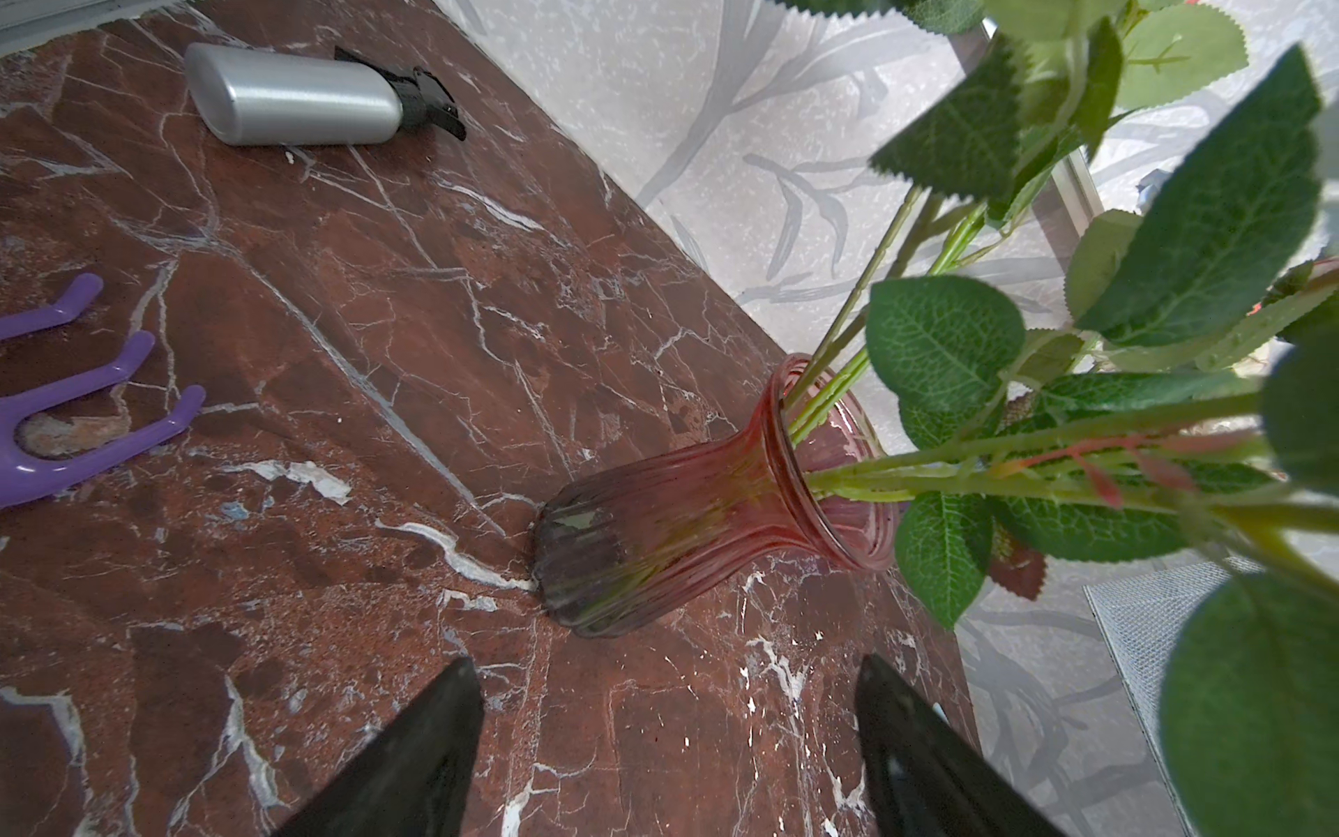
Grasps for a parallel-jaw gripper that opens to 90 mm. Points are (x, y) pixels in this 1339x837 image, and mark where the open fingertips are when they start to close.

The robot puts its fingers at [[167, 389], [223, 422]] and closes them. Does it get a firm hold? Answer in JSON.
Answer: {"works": true}

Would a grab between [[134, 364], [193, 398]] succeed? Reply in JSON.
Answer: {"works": false, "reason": "finger_hits_object"}

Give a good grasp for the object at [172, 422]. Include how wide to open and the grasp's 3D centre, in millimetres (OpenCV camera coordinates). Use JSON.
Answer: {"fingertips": [[146, 396], [218, 435]], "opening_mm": 31, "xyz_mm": [-235, 0, 227]}

